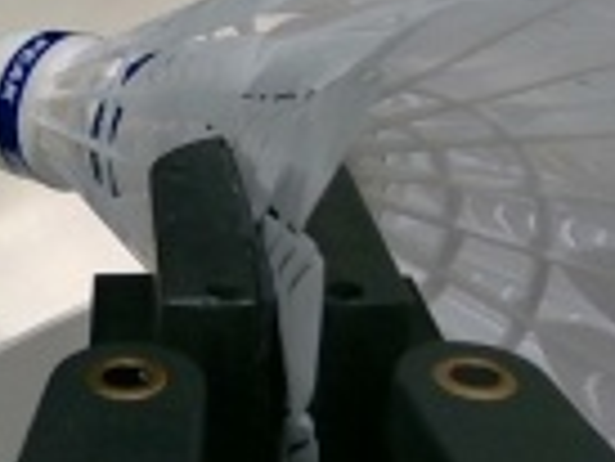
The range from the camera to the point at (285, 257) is 9.0 centimeters.
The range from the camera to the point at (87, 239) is 42.0 centimeters.
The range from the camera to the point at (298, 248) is 8.9 centimeters.
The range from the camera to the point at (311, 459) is 7.9 centimeters.
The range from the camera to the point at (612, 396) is 14.2 centimeters.
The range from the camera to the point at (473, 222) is 15.3 centimeters.
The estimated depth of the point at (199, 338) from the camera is 8.0 centimeters.
